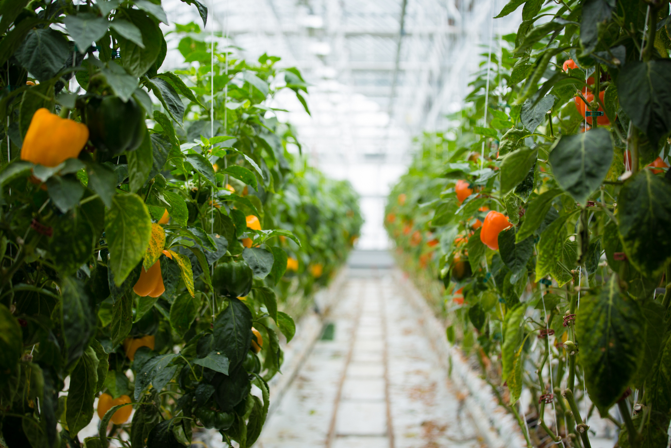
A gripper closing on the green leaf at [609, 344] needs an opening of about 8 centimetres.
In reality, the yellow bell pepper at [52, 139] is 8 centimetres wide.
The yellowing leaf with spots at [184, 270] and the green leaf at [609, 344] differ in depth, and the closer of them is the green leaf.
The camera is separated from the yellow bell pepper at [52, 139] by 77 centimetres.
